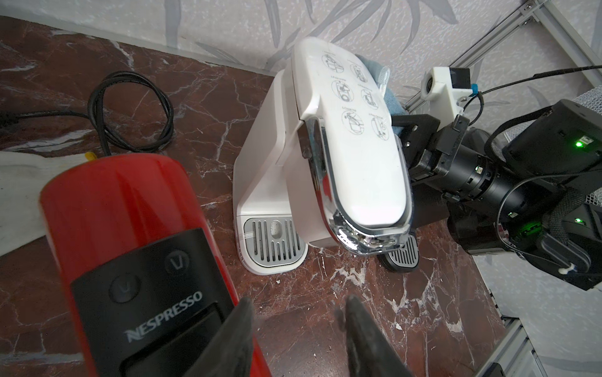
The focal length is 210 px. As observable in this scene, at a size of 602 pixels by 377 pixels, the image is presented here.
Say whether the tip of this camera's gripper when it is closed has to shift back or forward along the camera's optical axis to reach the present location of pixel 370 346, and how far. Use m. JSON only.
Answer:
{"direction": "back", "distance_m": 0.030}

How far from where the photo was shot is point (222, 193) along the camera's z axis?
344 mm

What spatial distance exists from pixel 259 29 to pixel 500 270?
3.021 ft

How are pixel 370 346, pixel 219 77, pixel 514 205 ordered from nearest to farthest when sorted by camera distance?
pixel 370 346
pixel 514 205
pixel 219 77

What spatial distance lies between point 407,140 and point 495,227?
5.68 inches

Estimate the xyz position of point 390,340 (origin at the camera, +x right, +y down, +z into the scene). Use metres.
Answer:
(0.169, 0.266, 0.393)

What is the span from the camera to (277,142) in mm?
201

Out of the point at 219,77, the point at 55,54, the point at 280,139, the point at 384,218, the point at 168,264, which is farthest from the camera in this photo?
the point at 219,77

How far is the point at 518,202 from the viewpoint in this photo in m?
0.233

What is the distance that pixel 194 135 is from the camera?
0.357m

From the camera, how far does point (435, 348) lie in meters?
0.436

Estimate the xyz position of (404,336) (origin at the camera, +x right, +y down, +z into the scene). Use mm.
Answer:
(205, 271, 411)

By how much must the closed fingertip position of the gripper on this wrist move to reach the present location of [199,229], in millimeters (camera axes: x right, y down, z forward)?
(-62, -26, 35)

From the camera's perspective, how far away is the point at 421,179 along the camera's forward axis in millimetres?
247

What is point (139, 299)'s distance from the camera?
99mm

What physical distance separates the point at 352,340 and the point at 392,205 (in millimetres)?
108

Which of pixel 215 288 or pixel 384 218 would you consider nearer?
pixel 215 288

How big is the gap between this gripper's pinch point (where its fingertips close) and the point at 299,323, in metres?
0.275

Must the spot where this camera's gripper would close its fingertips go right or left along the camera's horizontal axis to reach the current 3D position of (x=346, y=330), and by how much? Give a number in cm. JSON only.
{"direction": "right", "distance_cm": 2.1}

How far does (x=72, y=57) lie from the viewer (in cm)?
31.2

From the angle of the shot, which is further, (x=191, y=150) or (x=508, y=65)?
(x=508, y=65)

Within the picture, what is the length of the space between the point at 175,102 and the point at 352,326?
41.3cm

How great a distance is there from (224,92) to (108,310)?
40.4cm

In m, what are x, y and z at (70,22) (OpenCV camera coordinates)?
(-0.366, -0.247, 0.337)

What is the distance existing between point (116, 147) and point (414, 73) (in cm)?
82.3

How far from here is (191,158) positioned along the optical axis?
34.1 cm
